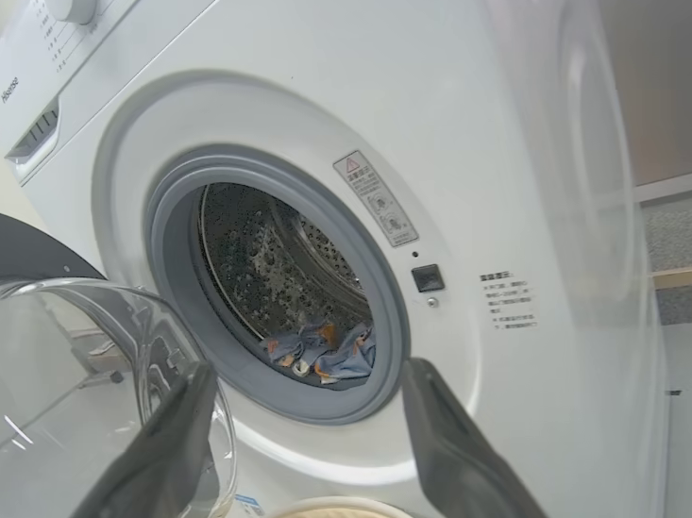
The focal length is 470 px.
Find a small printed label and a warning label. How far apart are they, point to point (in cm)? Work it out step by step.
Small printed label: pixel (508, 295), depth ≈ 33.1 cm
Warning label: pixel (353, 168), depth ≈ 35.9 cm
Gap in the image plane ≈ 14.7 cm
Depth gap = 35.9 - 33.1 = 2.8 cm
Distance = √(gap in the image plane² + depth gap²) = √(14.7² + 2.8²) = 15.0 cm
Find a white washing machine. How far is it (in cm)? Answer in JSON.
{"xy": [311, 144], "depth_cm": 36.7}
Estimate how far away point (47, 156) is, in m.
0.525
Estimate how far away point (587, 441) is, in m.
0.356
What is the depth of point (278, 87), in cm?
34.0
